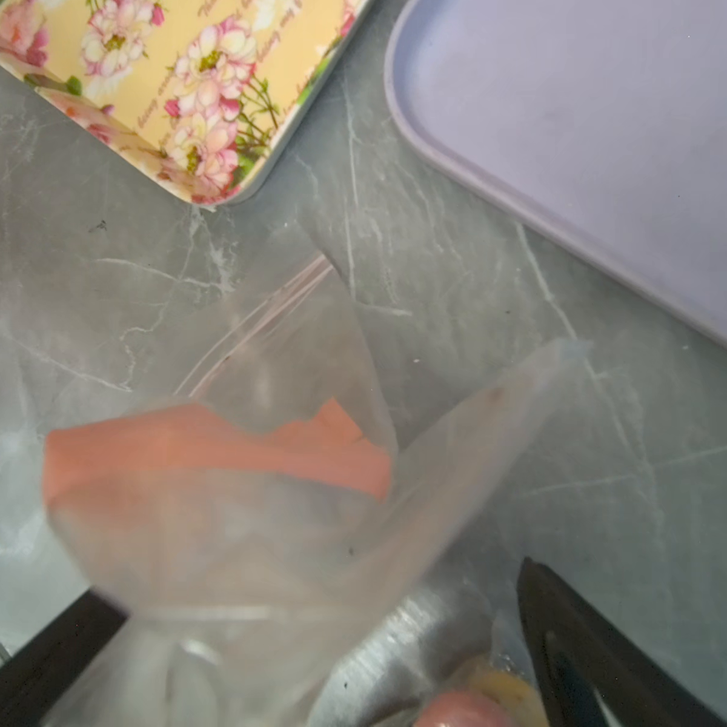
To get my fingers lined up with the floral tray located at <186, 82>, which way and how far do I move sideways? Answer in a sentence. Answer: It's 6 cm left.
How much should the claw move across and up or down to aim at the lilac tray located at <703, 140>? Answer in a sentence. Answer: The move is 11 cm right and 9 cm up.
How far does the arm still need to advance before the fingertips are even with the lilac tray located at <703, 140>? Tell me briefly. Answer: 7 cm from the fingertips.
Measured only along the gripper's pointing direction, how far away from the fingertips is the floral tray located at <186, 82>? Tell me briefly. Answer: About 13 cm, forward only.
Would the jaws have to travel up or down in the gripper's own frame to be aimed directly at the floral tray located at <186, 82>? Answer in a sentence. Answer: To aim directly at the floral tray located at <186, 82>, the end effector must shift, in its own frame, up.
